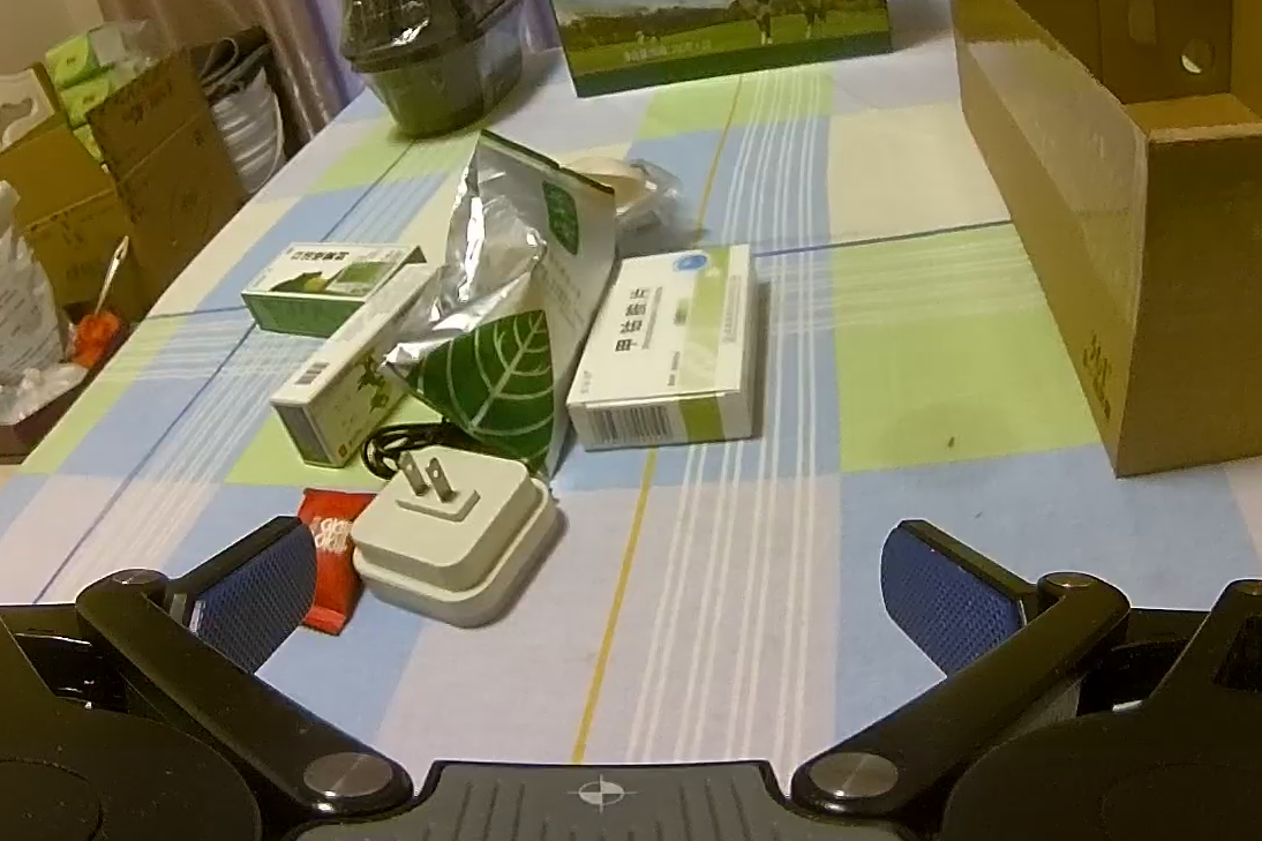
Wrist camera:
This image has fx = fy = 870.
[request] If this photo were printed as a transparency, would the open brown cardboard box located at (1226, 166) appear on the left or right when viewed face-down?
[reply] left
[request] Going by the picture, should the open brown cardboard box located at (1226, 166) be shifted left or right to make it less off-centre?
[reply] left
